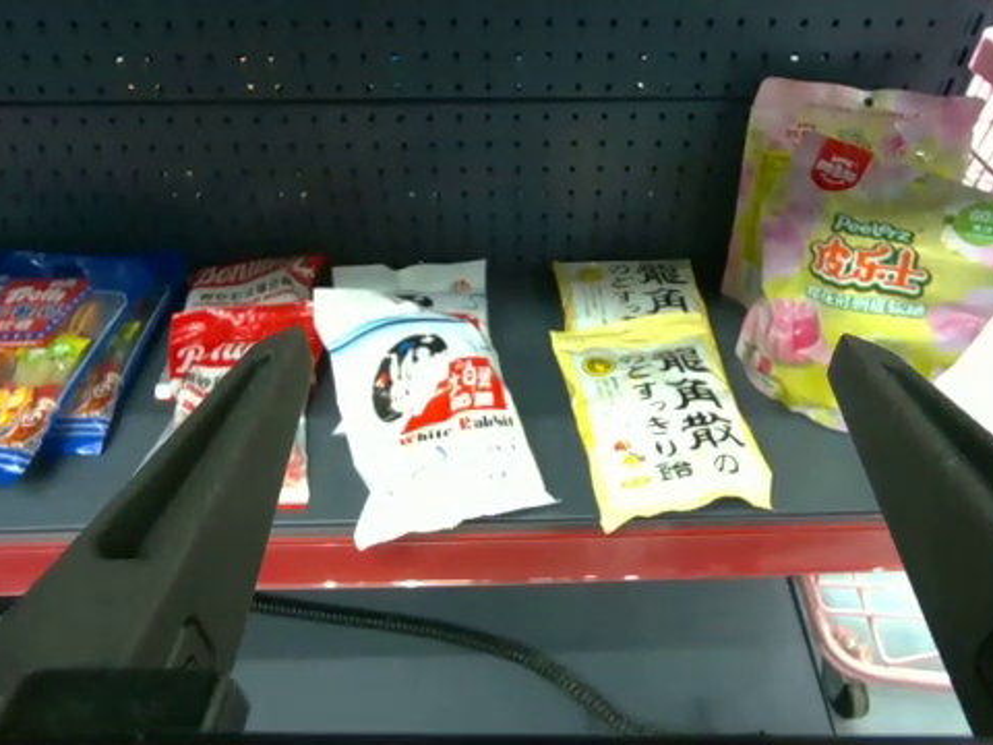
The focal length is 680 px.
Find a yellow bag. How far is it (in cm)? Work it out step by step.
Location: (660, 414)
Opposite edges: (584, 440), (732, 400)
Apparent size = sqrt((732 - 584)^2 + (440 - 400)^2) = 153 px
True size: about 11.4 cm
Distance = focal length * true size / apparent size = 680 * 11.4 / 153 = 50.7 cm
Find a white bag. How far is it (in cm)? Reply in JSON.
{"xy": [423, 404], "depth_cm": 46.2}
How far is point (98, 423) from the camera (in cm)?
48.5
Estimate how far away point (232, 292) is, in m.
0.570
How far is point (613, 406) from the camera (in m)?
0.492
